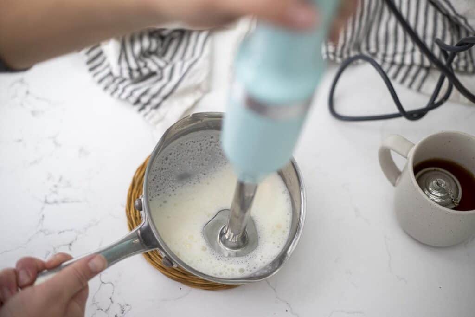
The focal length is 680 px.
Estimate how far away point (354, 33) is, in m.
0.891
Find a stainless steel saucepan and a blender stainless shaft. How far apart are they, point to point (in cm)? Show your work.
Stainless steel saucepan: pixel (148, 226), depth ≈ 67.1 cm
Blender stainless shaft: pixel (234, 224), depth ≈ 69.7 cm
Difference in the image plane ≈ 8.4 cm
Depth difference = 69.7 − 67.1 = 2.6 cm
Distance = √(difference in the image plane² + depth difference²) = √(8.4² + 2.6²) = 8.8 cm
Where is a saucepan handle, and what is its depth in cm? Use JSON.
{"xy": [114, 250], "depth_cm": 66.8}
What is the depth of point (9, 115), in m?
0.846
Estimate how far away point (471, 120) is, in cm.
87.3
